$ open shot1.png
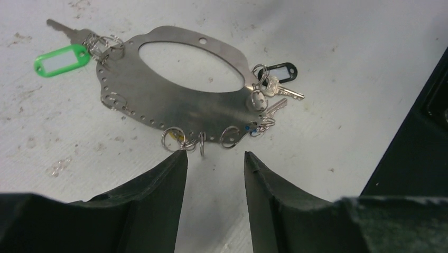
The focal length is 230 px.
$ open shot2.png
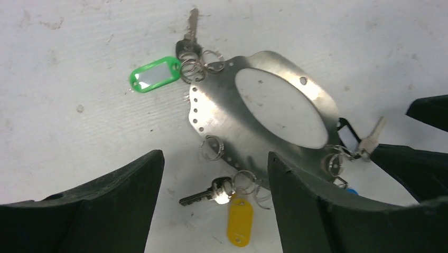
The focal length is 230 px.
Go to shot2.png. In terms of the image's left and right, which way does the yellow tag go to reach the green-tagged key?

left

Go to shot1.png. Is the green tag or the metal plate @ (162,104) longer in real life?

the metal plate

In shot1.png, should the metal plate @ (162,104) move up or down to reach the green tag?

up

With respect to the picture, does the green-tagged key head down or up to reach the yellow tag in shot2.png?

down

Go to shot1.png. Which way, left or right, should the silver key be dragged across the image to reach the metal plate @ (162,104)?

left

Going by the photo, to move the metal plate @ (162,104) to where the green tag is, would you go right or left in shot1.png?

left

